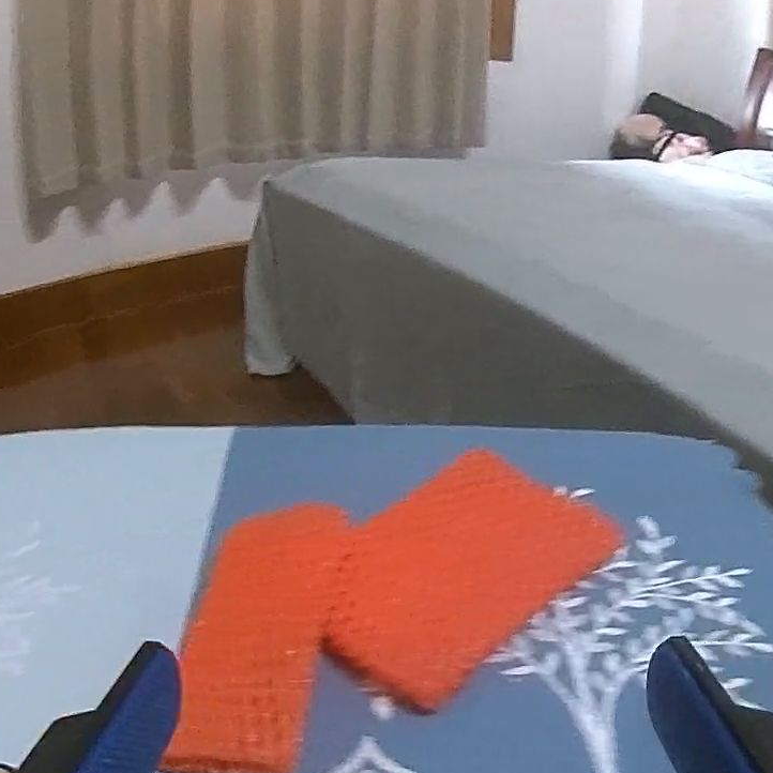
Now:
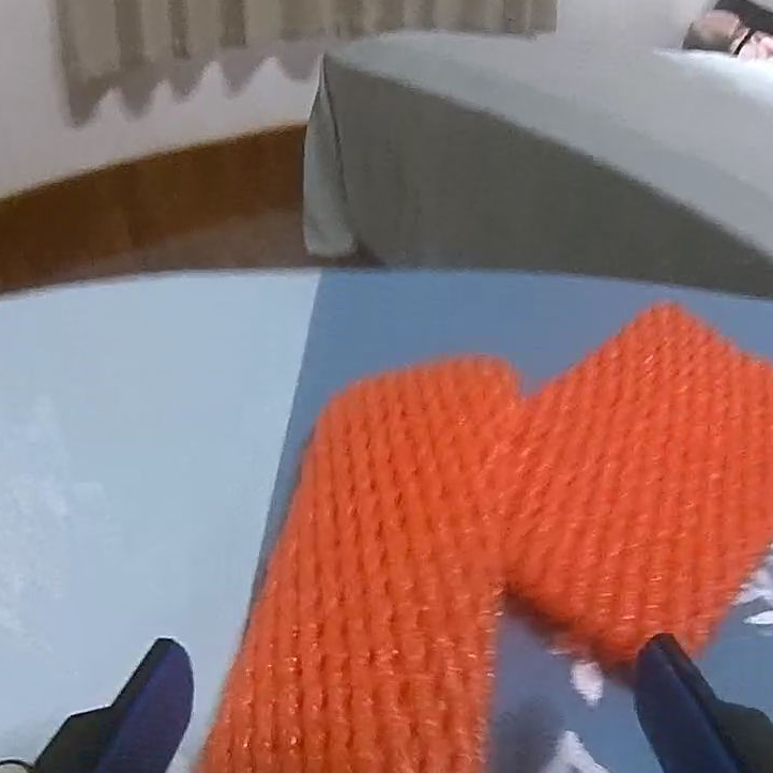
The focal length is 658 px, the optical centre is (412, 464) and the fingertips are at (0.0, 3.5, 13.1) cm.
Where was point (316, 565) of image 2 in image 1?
[211, 636]
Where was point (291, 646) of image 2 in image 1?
[196, 682]
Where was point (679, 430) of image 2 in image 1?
[467, 545]
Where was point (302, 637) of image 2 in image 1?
[201, 677]
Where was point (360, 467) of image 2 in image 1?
[239, 576]
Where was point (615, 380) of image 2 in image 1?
[424, 511]
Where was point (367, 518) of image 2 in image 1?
[241, 608]
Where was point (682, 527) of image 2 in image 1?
[454, 611]
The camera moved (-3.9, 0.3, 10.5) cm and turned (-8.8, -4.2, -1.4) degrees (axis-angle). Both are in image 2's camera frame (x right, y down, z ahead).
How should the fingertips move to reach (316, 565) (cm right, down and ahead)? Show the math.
In image 1: (211, 636)
Lens distortion: too large to triangulate
Depth ~ 15.6 cm
Right of the camera = (x - centre x) * depth / focal length = (316 - 412) * 15.6 / 658 = -2.3 cm
Down from the camera = (y - centre y) * depth / focal length = (565 - 464) * 15.6 / 658 = 2.4 cm
From the fingertips = (right, down, depth) - fingertips = (-2.3, 2.4, 15.6) - (0.0, 3.5, 13.1) = (-2.3, -1.1, 2.5) cm
Between the fingers? no
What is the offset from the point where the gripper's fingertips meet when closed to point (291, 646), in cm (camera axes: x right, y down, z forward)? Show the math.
In image 1: (196, 682)
Lens distortion: too large to triangulate
Depth ~ 14.0 cm
Right of the camera ~ -2.7 cm
Down from the camera ~ 4.0 cm
From the fingertips = (right, down, depth) - fingertips = (-2.7, 4.0, 14.0) - (0.0, 3.5, 13.1) = (-2.7, 0.5, 0.9) cm
Between the fingers? maybe
